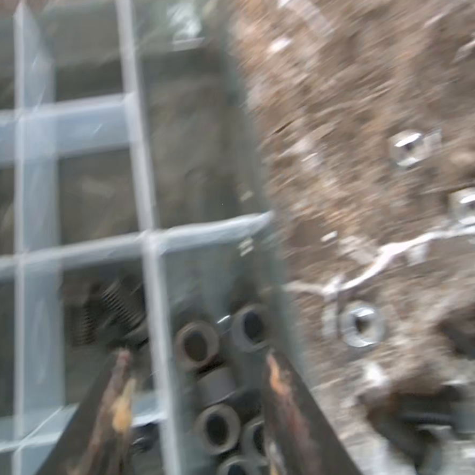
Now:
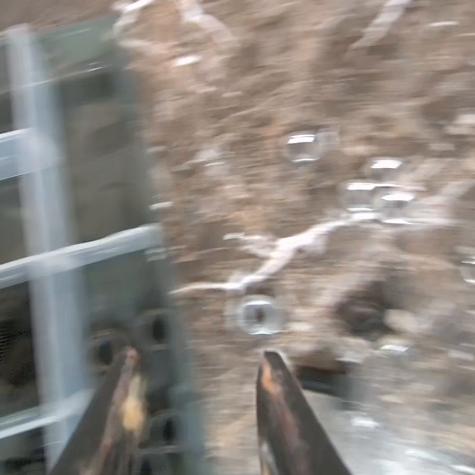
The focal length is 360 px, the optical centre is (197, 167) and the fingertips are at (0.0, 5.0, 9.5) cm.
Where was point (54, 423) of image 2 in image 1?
[163, 421]
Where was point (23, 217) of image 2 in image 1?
[104, 194]
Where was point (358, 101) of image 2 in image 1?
[466, 106]
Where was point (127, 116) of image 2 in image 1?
[230, 97]
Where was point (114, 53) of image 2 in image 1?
[215, 28]
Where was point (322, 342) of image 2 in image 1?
[428, 362]
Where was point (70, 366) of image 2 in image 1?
[169, 359]
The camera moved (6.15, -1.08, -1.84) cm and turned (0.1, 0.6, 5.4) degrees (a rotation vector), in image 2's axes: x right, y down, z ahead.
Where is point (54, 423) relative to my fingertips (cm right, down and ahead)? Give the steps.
Same point in image 1: (163, 421)
Lens distortion: small
Corrected for the turn = (163, 421) rotated by (-0.1, -0.6, -5.4) degrees = (183, 424)
Disparity in x = 183 - 54 = 129 px
Pixels from centre = 183 - 197 = -14 px
Depth = (focal length * move right - pixels from centre * move ahead) / disparity = (360 * 6.15 - (-14) * (-1.84)) / 129 = (2214 - 25.76) / 129 = 2188.24 / 129 = 17.0 cm
Right of the camera: about -6.7 cm
Down from the camera: about 11.4 cm
From the fingertips = (right, down, depth) - fingertips = (-6.7, 11.4, 17.0) - (0.0, 5.0, 9.5) = (-6.7, 6.4, 7.5) cm
Between the fingers? no
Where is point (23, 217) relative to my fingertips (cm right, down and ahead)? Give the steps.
Same point in image 1: (104, 194)
Lens distortion: small
Corrected for the turn = (104, 194) rotated by (-0.1, -0.6, -5.4) degrees = (103, 204)
Disparity in x = 103 - 23 = 80 px
Pixels from centre = 103 - 197 = -94 px
Depth = (focal length * move right - pixels from centre * move ahead) / disparity = (360 * 6.15 - (-94) * (-1.84)) / 80 = (2214 - 172.96) / 80 = 2041.04 / 80 = 25.5 cm
Right of the camera = (x - centre x) * depth / focal length = (23 - 197) * 25.5 / 360 = -12.3 cm
Down from the camera = (y - centre y) * depth / focal length = (217 - 167) * 25.5 / 360 = 3.5 cm
From the fingertips = (right, down, depth) - fingertips = (-12.3, 3.5, 25.5) - (0.0, 5.0, 9.5) = (-12.3, -1.5, 16.0) cm
Between the fingers? no
